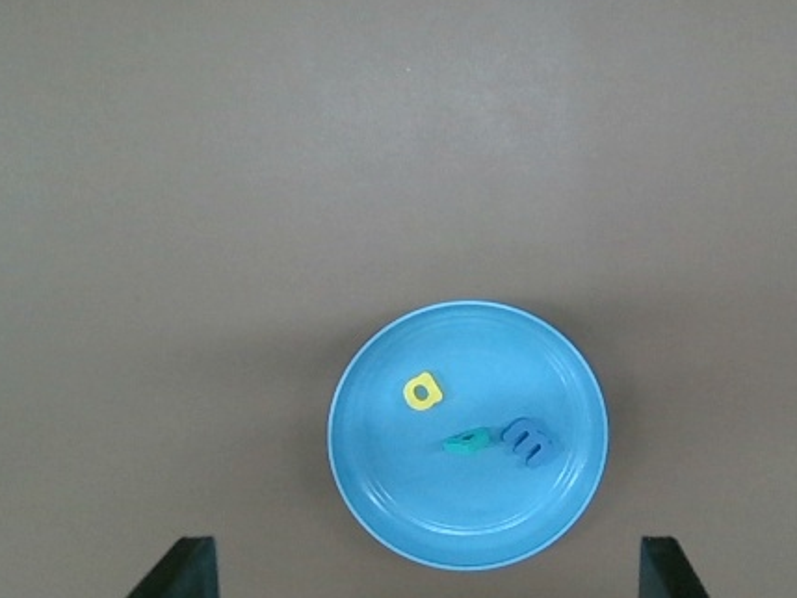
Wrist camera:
Give me the depth of the blue plate. Give it in millimeters. Leave out the unit.
=> 530
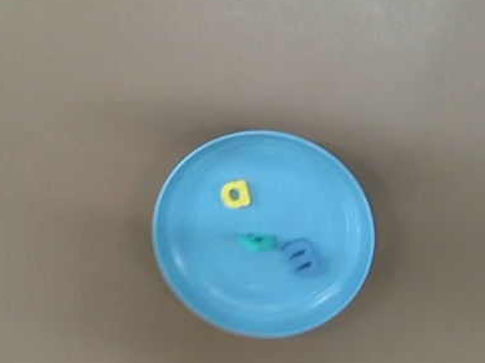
Give me the depth of the medium-blue round plate. Give it in millimeters. Leave out the unit.
=> 470
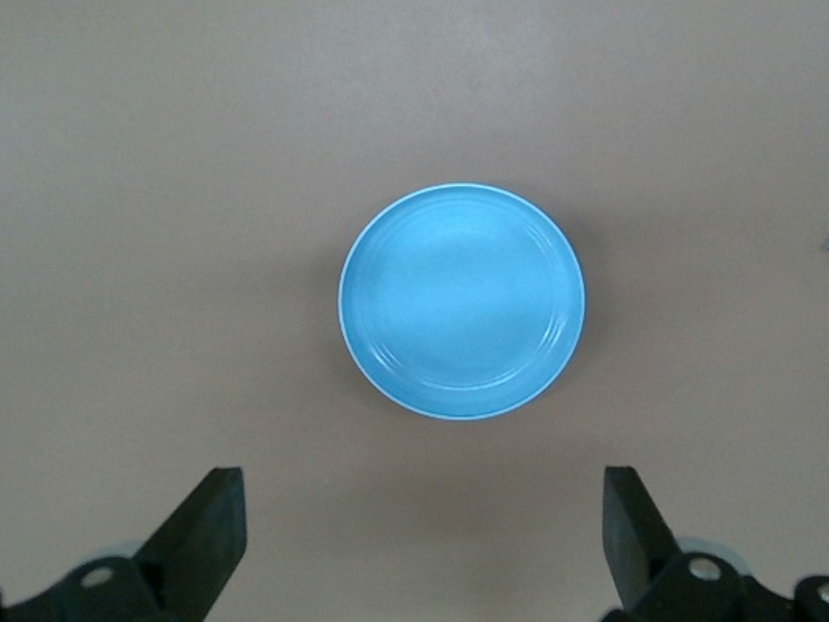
Give me the depth of the blue plate. Give it in millimeters. Leave out the unit.
=> 509
